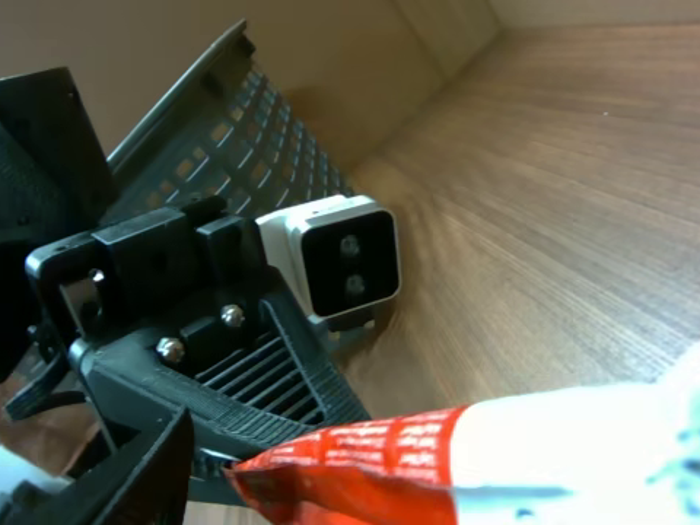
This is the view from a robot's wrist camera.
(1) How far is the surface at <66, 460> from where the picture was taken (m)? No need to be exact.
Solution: The depth is 1.21 metres.
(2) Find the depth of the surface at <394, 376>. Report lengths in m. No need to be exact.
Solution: 0.41 metres, roughly.
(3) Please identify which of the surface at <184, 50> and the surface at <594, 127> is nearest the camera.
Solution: The surface at <594, 127>, I think.
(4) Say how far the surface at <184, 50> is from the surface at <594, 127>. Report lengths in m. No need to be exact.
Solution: Somewhere around 0.57 metres.
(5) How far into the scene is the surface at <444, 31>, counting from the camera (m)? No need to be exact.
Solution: I'd say 0.73 metres.
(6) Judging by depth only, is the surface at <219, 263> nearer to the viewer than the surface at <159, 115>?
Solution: yep
